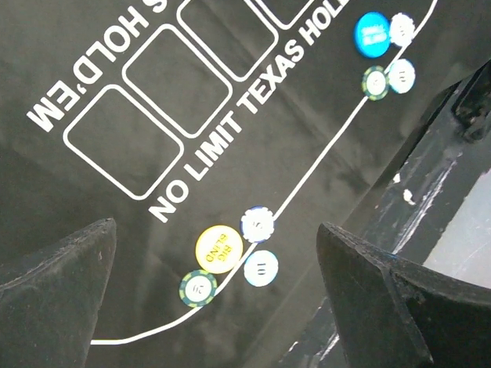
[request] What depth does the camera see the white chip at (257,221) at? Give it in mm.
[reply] That's 369 mm.
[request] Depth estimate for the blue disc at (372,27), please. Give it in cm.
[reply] Roughly 39.4 cm.
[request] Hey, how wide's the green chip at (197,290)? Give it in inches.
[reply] Best guess: 1.5 in.
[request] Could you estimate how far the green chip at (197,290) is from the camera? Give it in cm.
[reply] Roughly 35.2 cm.
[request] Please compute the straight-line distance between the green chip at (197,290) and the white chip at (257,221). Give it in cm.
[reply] I'd say 9.6 cm.
